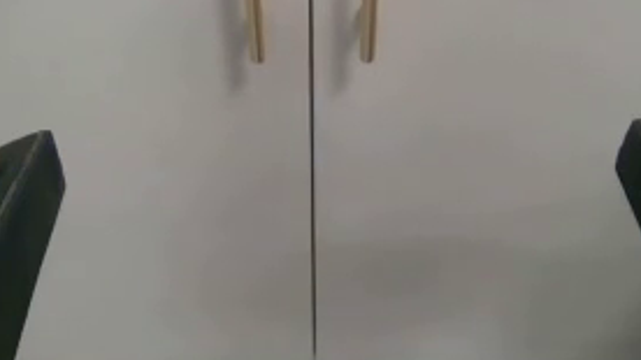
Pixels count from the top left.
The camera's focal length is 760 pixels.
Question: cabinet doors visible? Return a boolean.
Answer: True

